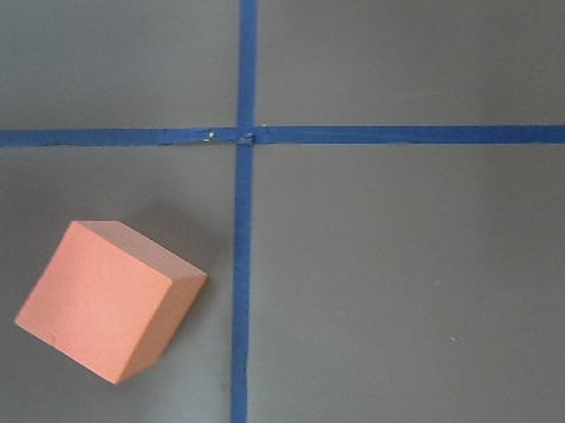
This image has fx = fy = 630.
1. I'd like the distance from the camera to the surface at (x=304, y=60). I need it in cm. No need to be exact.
~36 cm
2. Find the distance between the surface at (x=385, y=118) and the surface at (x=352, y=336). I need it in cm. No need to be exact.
~12 cm
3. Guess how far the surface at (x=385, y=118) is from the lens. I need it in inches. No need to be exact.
~14 in
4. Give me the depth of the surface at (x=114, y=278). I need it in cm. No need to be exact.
~31 cm
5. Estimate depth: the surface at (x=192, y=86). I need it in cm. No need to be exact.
~37 cm
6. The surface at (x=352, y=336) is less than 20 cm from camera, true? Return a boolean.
false
